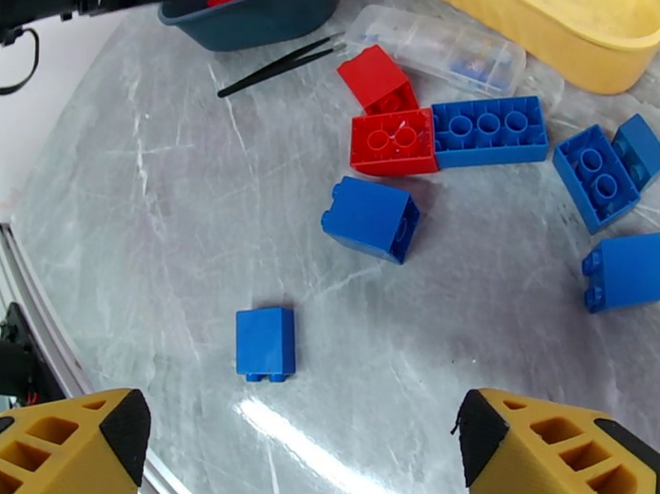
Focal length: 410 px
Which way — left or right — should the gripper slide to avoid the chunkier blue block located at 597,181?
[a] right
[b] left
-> b
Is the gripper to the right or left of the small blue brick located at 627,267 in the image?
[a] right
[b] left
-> b
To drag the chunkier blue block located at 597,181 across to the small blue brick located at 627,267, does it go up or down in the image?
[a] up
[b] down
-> b
